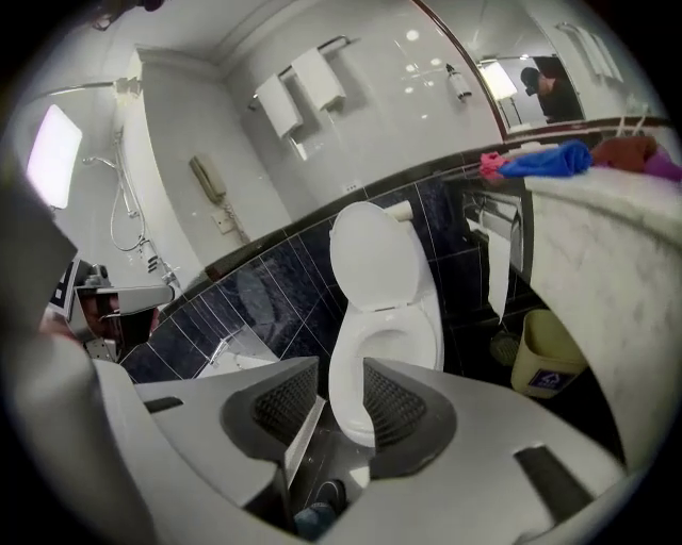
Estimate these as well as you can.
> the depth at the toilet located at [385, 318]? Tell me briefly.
Approximately 614mm.
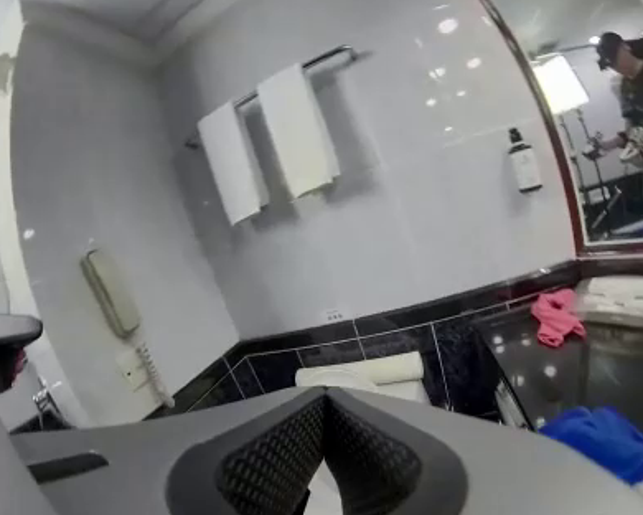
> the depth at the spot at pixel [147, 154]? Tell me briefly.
Approximately 728mm.
